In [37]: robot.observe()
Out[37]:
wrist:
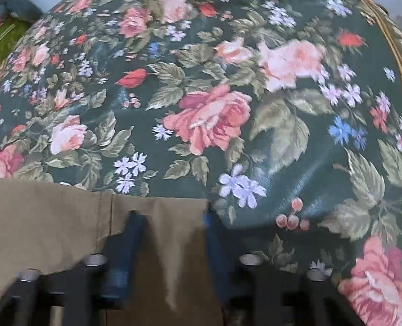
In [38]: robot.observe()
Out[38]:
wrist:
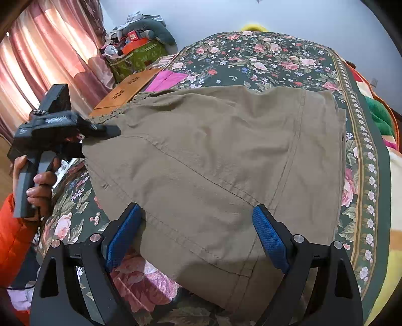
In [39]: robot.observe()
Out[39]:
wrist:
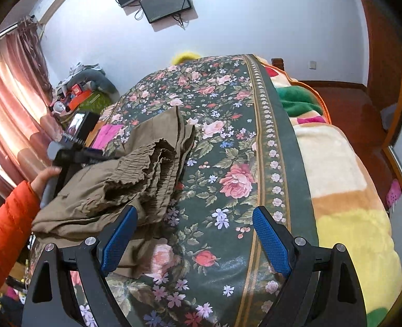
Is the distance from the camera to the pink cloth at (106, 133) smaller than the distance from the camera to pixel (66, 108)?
Yes.
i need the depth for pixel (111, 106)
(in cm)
104.5 centimetres.
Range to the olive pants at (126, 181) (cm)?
15.9 centimetres.
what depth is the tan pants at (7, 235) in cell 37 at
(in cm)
8.9 centimetres.
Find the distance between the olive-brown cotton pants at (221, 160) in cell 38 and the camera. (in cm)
14.4 centimetres.
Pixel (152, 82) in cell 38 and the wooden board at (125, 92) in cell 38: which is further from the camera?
The wooden board at (125, 92) in cell 38.
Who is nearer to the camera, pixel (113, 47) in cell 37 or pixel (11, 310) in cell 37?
Pixel (11, 310) in cell 37.
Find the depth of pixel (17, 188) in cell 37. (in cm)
10.4 centimetres.
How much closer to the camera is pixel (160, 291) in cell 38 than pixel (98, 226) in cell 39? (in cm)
4.7 centimetres.
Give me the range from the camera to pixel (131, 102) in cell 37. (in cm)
16.5 centimetres.
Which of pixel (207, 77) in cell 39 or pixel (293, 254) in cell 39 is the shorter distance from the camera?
Pixel (293, 254) in cell 39.
